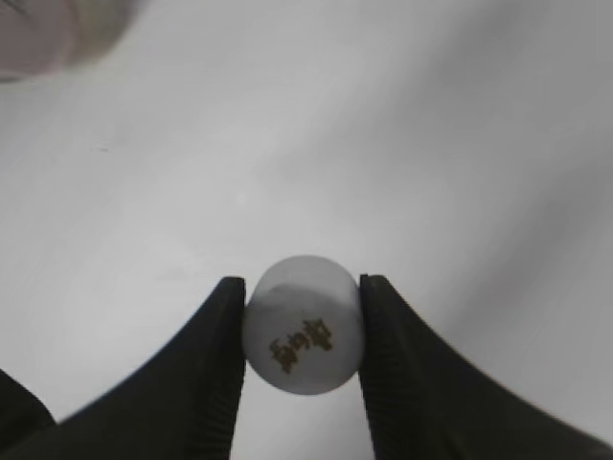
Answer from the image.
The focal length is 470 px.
Q: How far from the camera would you say point (366, 206) is in cm? No need to be exact.
A: 24 centimetres
Q: At what distance from the camera does point (388, 38) appear in cm? No need to be exact.
A: 22 centimetres
Q: Which one is less deep in the scene, point (170, 80) or point (81, 424)?
A: Point (81, 424)
